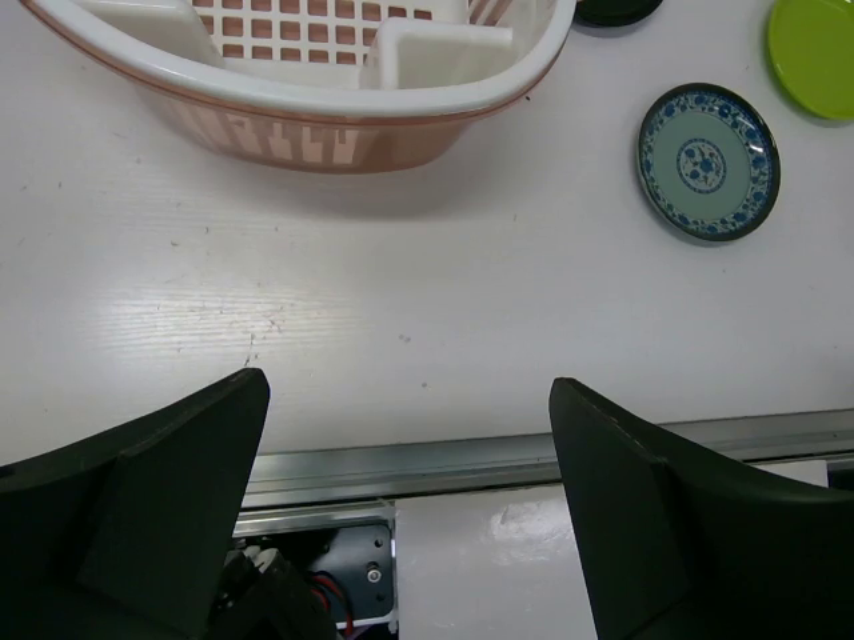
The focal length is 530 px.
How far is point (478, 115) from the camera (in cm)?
28.6
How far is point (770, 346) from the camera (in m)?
0.491
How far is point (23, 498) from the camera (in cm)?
6.2
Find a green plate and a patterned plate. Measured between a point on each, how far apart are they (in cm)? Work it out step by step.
Green plate: pixel (810, 32), depth ≈ 52.2 cm
Patterned plate: pixel (707, 150), depth ≈ 49.2 cm
Gap in the image plane ≈ 17.5 cm
Depth gap = 52.2 - 49.2 = 3.0 cm
Distance = sqrt(gap in the image plane^2 + depth gap^2) = sqrt(17.5^2 + 3.0^2) = 17.8 cm
